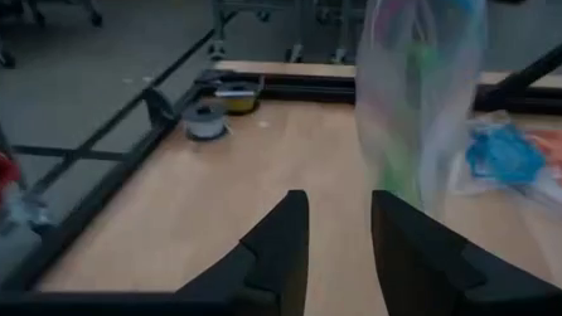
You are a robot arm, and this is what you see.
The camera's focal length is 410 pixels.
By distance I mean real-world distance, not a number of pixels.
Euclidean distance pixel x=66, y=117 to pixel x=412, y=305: 2.54 m
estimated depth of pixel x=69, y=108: 2.39 m
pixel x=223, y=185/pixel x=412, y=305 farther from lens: pixel x=223, y=185
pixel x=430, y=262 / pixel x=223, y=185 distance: 0.46 m
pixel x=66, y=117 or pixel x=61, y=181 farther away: pixel x=66, y=117
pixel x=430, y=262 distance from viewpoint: 0.07 m
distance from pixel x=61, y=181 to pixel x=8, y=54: 1.83 m
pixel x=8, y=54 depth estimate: 3.02 m
